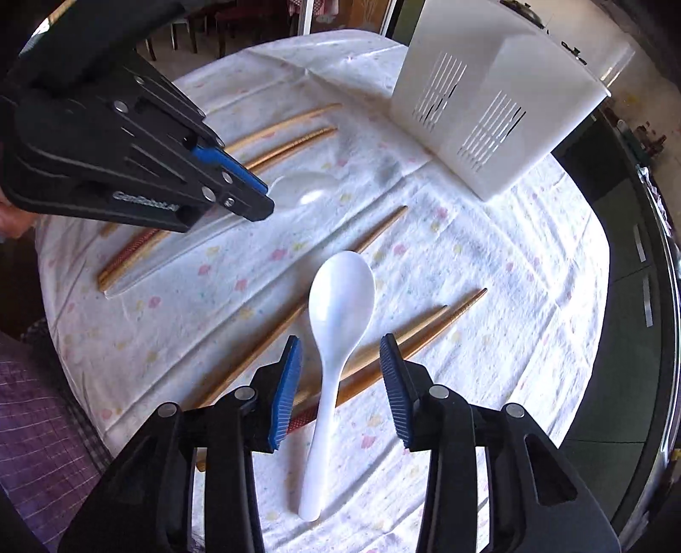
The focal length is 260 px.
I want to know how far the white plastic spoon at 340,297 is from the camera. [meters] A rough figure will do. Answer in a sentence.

Looking through the camera, the white plastic spoon at 340,297 is about 0.15 m away.

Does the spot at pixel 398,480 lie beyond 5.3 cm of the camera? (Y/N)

Y

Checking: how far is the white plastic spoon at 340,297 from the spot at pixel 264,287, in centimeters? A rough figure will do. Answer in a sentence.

distance from the white plastic spoon at 340,297 to the spot at pixel 264,287 is roughly 5 cm

